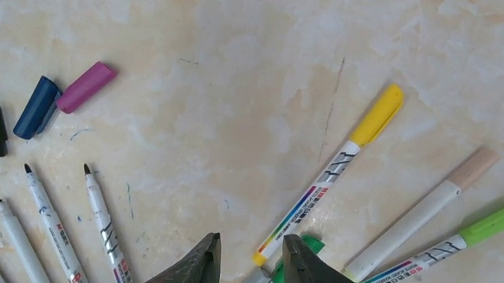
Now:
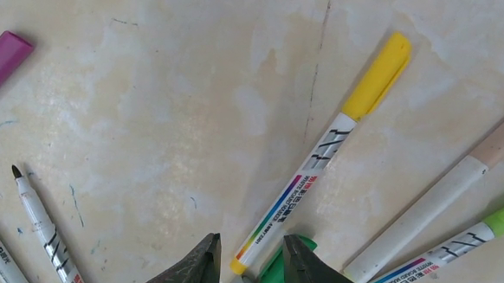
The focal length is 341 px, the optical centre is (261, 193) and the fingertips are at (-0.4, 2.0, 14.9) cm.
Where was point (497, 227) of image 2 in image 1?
[468, 238]
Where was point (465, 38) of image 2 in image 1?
[444, 91]
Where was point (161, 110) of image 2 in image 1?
[208, 129]
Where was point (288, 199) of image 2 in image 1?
[304, 204]
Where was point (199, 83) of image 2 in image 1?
[241, 110]
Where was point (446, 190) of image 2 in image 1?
[429, 206]
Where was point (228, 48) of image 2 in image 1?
[265, 85]
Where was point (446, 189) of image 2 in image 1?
[429, 205]
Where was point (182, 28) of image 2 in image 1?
[232, 69]
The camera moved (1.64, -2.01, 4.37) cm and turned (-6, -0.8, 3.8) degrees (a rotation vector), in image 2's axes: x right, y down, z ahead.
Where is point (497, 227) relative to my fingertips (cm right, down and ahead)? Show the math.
In image 1: (468, 238)
Lens distortion: small
With the camera's turn undone = (468, 238) rotated by (6, 0.8, -3.8) degrees = (475, 188)
Parallax in y = 188 - 227 = -39 px
Pixels from centre = 188 - 193 = -5 px
Depth = (focal length * move down - pixels from centre * move ahead) / parallax = (341 * (-2.01) - (-5) * 4.37) / (-39) = (-685.41 - (-21.85)) / (-39) = -663.56 / (-39) = 17.0 cm
Right of the camera: about 12.0 cm
Down from the camera: about 1.7 cm
From the fingertips = (right, down, depth) - fingertips = (12.0, 1.7, 17.0) - (-0.4, 2.0, 14.9) = (12.4, -0.3, 2.1) cm
Between the fingers? no
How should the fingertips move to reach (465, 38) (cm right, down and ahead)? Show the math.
In image 1: (444, 91)
Lens distortion: small
With the camera's turn undone = (444, 91) rotated by (6, 0.8, -3.8) degrees = (449, 37)
Parallax in x = 449 - 465 = -16 px
Pixels from centre = 449 - 261 = 188 px
Depth = (focal length * move right - pixels from centre * move ahead) / parallax = (341 * 1.64 - 188 * 4.37) / (-16) = (559.24 - 821.56) / (-16) = -262.32 / (-16) = 16.4 cm
Right of the camera: about 10.0 cm
Down from the camera: about -7.6 cm
From the fingertips = (right, down, depth) - fingertips = (10.0, -7.6, 16.4) - (-0.4, 2.0, 14.9) = (10.4, -9.6, 1.5) cm
Between the fingers? no
